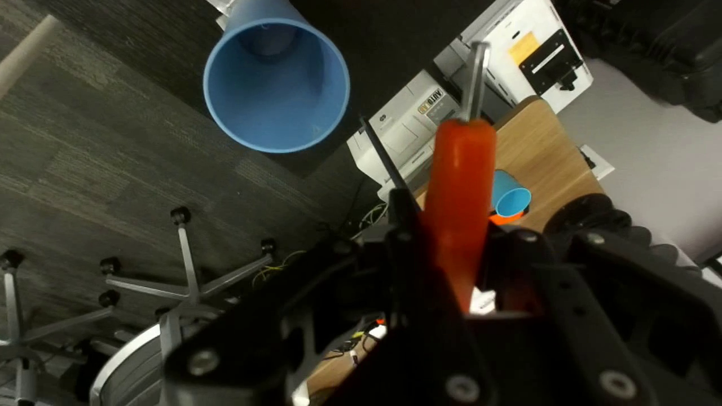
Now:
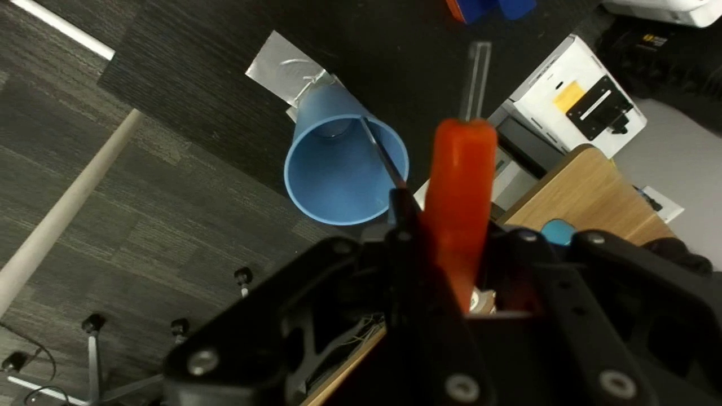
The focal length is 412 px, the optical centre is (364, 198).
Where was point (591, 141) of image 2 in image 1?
[539, 95]
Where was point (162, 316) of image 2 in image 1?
[89, 254]
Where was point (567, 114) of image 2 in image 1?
[520, 66]
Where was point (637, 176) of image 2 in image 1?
[577, 133]
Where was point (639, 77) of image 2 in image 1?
[592, 35]
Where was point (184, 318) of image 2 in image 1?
[114, 257]
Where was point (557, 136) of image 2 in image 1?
[508, 88]
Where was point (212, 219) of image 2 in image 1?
[146, 153]
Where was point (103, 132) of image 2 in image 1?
[11, 44]
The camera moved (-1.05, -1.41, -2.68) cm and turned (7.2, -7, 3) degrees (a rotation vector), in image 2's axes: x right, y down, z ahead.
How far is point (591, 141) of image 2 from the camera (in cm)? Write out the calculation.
In image 1: (539, 95)
Lens distortion: small
With the camera's turn undone = (539, 95) rotated by (-7.2, 7, -3) degrees = (592, 134)
Shift in y = 134 − 141 = -7 px, too small to triangulate
Depth by eye ≈ 114.3 cm
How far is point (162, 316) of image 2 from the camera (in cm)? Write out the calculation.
In image 1: (89, 254)
Lens distortion: small
With the camera's turn undone = (89, 254) rotated by (-7.2, 7, -3) degrees = (155, 315)
Shift in x = 155 − 162 = -7 px, too small to triangulate
Depth by eye ≈ 174.2 cm
